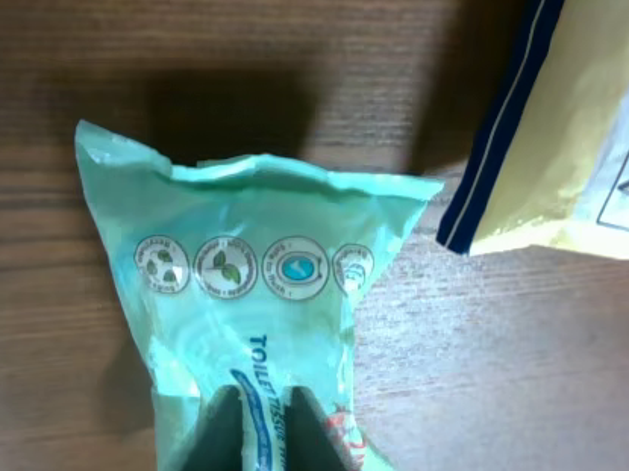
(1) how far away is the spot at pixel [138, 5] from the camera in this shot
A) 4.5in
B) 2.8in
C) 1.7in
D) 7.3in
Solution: A) 4.5in
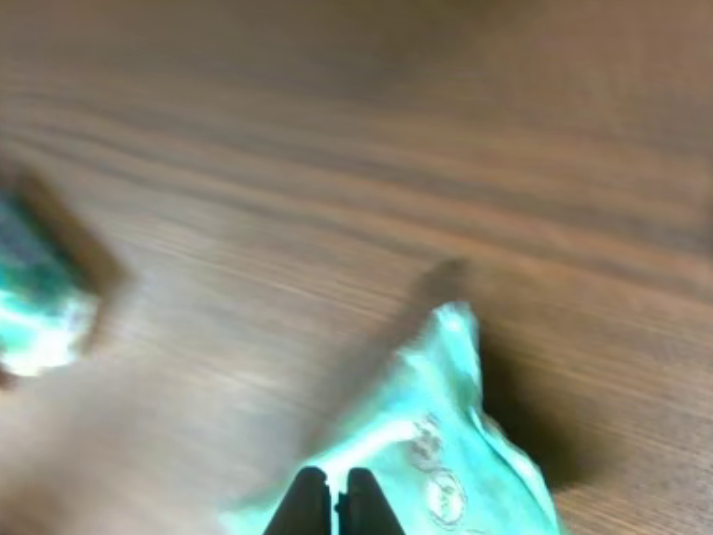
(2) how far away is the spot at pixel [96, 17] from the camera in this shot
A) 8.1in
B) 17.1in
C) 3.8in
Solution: A) 8.1in
